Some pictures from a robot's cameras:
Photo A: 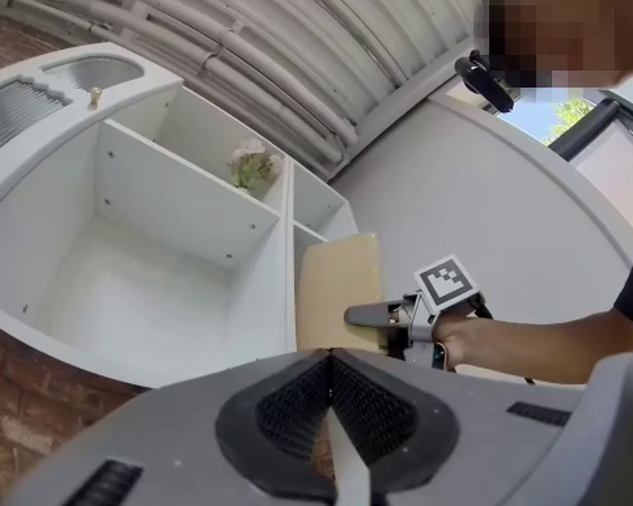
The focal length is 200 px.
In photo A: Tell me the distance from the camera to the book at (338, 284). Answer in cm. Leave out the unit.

35.4

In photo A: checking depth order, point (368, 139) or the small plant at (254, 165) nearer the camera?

small plant at (254, 165)

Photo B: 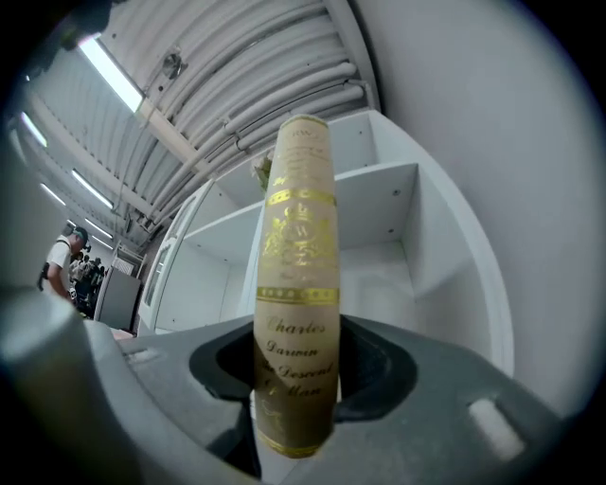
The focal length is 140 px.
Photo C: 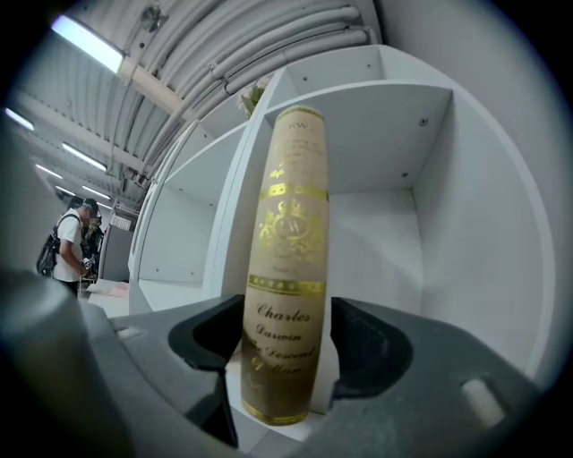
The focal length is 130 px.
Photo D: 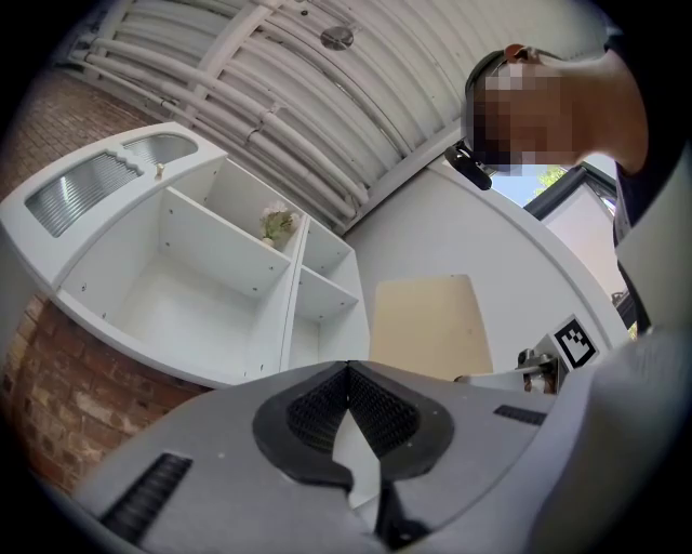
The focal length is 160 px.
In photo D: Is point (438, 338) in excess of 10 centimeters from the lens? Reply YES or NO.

YES

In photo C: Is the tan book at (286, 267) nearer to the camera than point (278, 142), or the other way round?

tan book at (286, 267)

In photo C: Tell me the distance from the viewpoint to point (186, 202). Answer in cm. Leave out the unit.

42.4

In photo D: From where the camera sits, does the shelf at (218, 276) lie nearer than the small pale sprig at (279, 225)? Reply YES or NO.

YES

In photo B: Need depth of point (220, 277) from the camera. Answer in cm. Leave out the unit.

54.8

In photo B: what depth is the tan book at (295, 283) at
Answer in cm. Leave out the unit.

7.0

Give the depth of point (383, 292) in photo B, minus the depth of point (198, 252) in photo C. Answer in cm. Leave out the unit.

-13.0

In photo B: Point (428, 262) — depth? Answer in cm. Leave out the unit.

22.0

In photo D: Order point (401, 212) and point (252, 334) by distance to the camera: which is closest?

point (252, 334)

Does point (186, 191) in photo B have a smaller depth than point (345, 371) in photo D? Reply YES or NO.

NO

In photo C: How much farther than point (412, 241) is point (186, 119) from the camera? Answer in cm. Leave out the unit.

82.1

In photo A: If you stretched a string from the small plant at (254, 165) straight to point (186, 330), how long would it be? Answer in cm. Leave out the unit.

45.0

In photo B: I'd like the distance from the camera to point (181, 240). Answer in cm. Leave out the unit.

42.8

